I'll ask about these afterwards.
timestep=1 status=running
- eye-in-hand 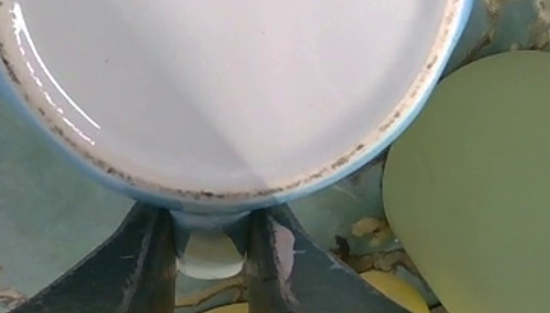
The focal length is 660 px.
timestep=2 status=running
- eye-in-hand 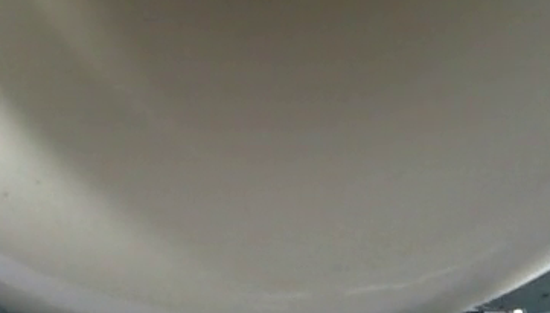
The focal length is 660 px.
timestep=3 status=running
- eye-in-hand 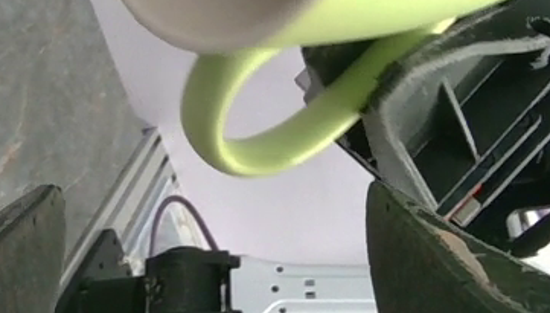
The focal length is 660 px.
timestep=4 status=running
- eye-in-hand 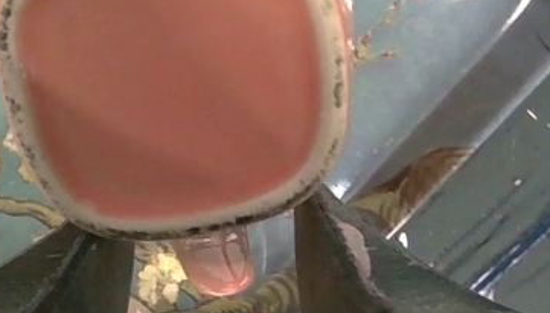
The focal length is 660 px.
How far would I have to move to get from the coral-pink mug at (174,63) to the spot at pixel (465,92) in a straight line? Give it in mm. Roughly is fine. 145mm
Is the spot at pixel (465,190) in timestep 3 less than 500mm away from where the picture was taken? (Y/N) Y
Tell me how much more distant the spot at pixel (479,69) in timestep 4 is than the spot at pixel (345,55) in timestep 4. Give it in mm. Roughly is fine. 116mm
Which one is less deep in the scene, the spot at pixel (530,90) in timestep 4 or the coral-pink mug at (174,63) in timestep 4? the coral-pink mug at (174,63) in timestep 4
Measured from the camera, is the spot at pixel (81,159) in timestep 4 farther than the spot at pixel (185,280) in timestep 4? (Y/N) N
